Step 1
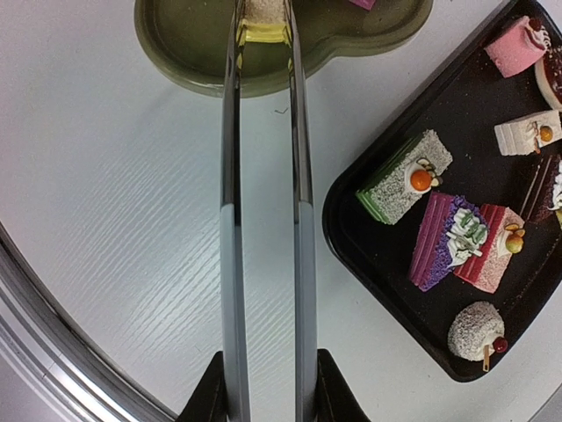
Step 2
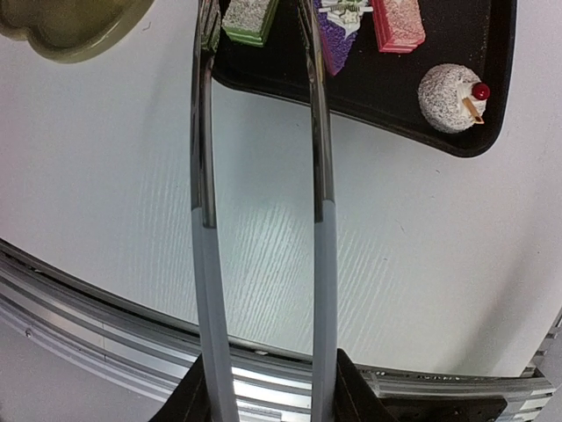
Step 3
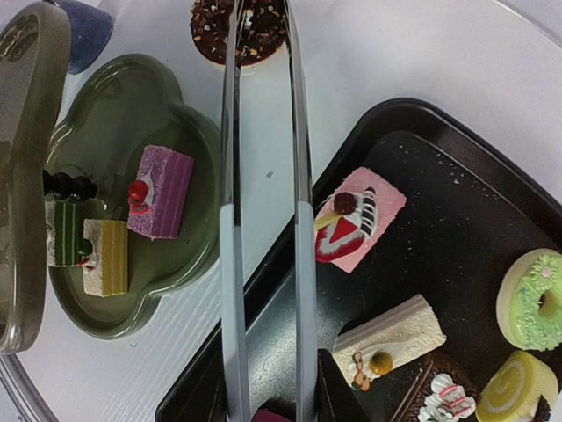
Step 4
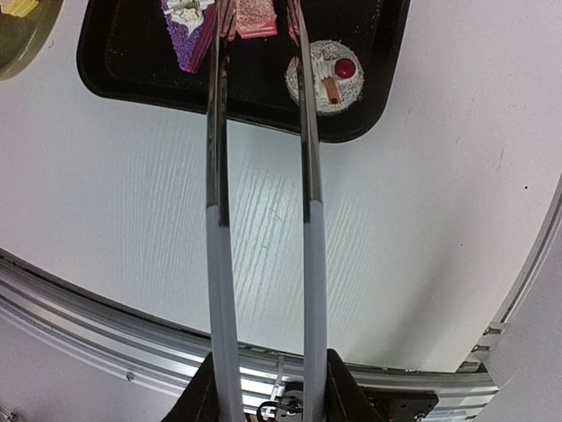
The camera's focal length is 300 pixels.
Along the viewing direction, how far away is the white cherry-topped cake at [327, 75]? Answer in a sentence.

That's 17.6 centimetres.

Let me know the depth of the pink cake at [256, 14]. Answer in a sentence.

The depth is 16.5 centimetres.

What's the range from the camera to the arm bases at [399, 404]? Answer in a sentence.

It's roughly 29.8 centimetres from the lens.

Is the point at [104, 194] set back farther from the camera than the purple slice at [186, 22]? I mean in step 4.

Yes

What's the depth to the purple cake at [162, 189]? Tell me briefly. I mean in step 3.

Looks like 20.4 centimetres.

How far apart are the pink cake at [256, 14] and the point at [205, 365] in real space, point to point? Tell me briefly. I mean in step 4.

About 19.1 centimetres.

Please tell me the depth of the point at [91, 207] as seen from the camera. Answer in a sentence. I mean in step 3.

It's 26.5 centimetres away.

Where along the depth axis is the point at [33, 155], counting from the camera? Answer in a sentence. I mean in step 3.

The depth is 10.3 centimetres.

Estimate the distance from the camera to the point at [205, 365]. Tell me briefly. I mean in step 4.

8.2 centimetres.

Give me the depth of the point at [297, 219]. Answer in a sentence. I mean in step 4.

I'd estimate 24.4 centimetres.

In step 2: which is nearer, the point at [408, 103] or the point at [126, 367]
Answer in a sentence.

I'd say the point at [408, 103].

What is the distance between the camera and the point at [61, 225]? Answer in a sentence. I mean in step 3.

It's 24.6 centimetres away.

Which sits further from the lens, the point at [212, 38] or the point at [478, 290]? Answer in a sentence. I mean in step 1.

The point at [478, 290] is more distant.

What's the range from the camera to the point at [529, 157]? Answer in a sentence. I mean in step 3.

The camera is 16.5 centimetres from the point at [529, 157].

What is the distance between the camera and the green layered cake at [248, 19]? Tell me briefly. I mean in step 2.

Around 17.1 centimetres.

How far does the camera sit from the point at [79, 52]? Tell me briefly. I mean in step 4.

Around 18.3 centimetres.

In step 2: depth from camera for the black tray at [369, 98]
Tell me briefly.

Somewhere near 21.1 centimetres.

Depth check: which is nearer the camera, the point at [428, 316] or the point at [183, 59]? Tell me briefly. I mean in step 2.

Should be the point at [183, 59].

